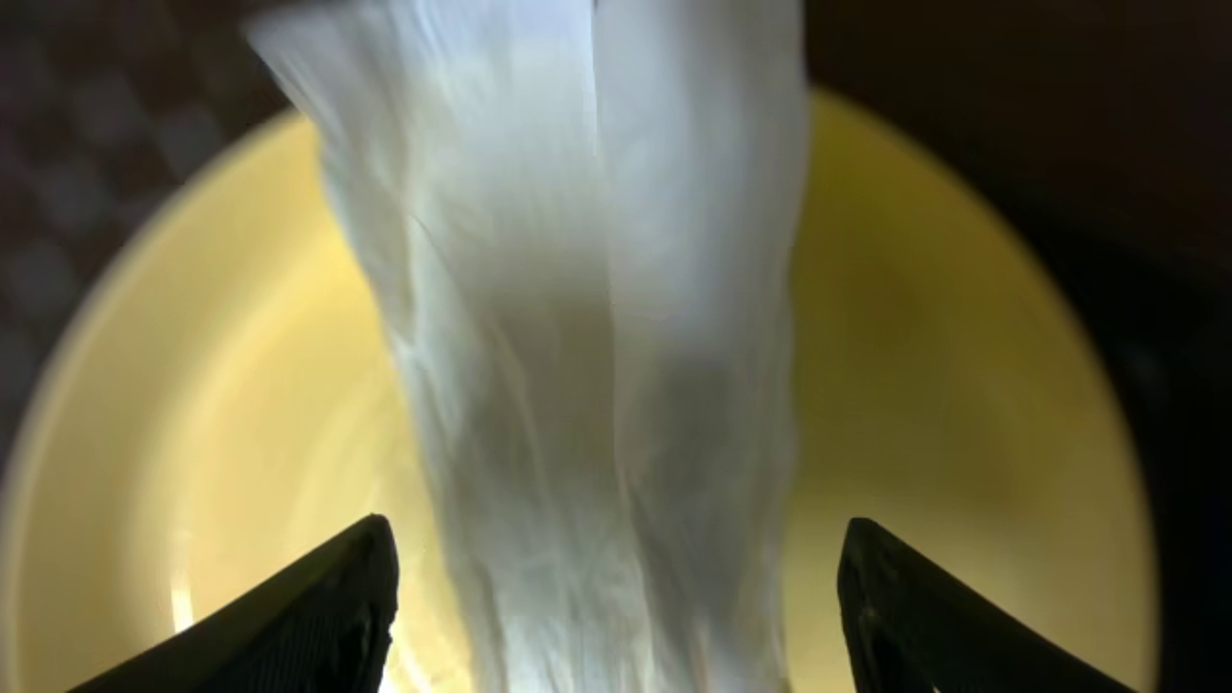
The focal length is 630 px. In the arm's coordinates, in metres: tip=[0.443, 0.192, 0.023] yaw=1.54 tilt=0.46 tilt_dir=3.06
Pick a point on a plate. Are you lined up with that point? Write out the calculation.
Plate: at (216, 441)
Where the gripper would land: (606, 533)
Error right in the image ~ -0.073 m
Error up in the image ~ 0.017 m
Image right, in the arm's axes = (cos(yaw), sin(yaw)) = (cos(1.54), sin(1.54)) = (0.031, 1.000)
Image up, in the arm's axes = (-sin(yaw), cos(yaw)) = (-1.000, 0.031)
Move = error right * image right + error up * image up = -0.073 * (0.031, 1.000) + 0.017 * (-1.000, 0.031) = (-0.019, -0.072) m
Goal = tip + move = (0.443, 0.192) + (-0.019, -0.072) = (0.424, 0.120) m
Distance to move = sqrt((-0.019)**2 + (-0.072)**2) = 0.074 m
Lined up (within 0.02 m)? 0.074 >= 0.02, so no
